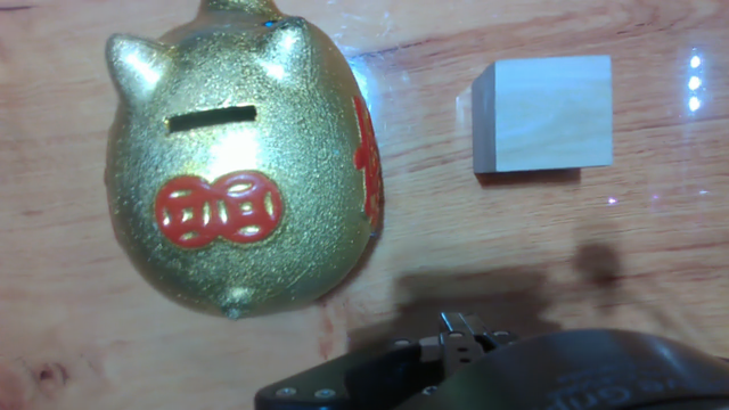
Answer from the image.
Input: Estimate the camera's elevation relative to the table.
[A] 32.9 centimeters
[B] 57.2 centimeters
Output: [A] 32.9 centimeters
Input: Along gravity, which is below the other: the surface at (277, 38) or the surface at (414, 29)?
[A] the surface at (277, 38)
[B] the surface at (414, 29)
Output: [B] the surface at (414, 29)
